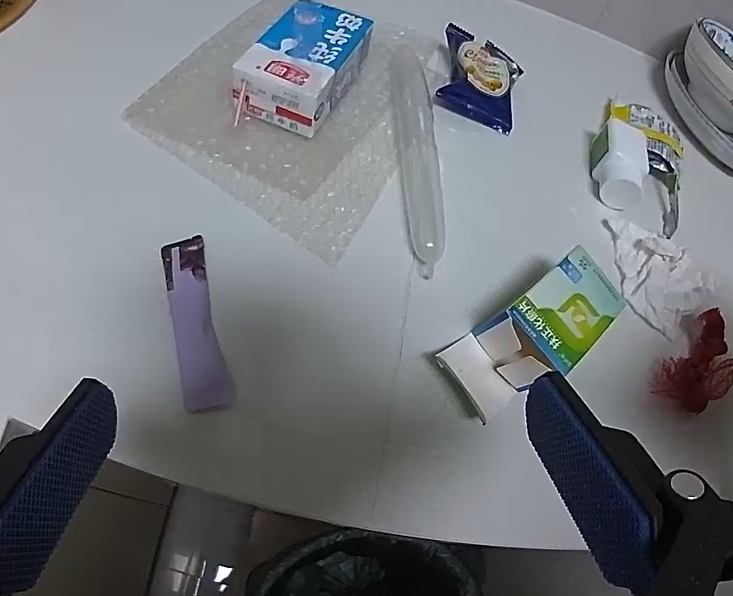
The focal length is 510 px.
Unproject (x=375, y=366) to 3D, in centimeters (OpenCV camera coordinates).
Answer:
(0.5, 3.8, 28.5)

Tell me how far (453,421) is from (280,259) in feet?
0.457

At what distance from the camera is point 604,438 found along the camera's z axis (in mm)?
85

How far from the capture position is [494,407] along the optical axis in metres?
0.288

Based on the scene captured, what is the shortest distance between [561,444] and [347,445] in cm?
18.0

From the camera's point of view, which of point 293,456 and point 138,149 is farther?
point 138,149

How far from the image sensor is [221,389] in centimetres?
26.2

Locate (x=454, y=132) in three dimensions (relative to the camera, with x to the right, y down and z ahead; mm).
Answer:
(71, -128, 380)

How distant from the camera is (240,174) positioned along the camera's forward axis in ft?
1.061

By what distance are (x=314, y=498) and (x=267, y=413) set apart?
0.170 feet

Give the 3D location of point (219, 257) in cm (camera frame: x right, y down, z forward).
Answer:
(-8.8, -2.3, 29.5)

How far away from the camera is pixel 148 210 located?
299 mm

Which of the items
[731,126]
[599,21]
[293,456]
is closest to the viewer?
[293,456]

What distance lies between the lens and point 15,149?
11.68 inches

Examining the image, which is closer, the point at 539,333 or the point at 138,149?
the point at 539,333

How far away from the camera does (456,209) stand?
34.6 cm

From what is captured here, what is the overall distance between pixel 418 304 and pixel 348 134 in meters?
0.139

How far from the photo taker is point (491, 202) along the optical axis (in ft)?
1.164

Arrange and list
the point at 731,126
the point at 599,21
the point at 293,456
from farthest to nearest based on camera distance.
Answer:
the point at 599,21
the point at 731,126
the point at 293,456

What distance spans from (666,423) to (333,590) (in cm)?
59.7

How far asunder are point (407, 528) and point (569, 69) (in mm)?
456

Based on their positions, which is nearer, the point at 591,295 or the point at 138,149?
the point at 591,295

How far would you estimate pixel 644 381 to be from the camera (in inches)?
12.38
